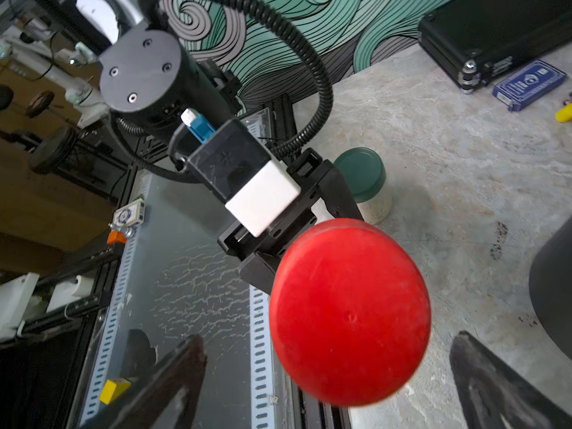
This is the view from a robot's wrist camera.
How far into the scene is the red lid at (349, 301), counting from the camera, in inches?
I'd estimate 3 inches.
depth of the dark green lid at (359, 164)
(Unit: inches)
It's about 15 inches away.
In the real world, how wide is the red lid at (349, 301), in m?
About 0.06 metres.
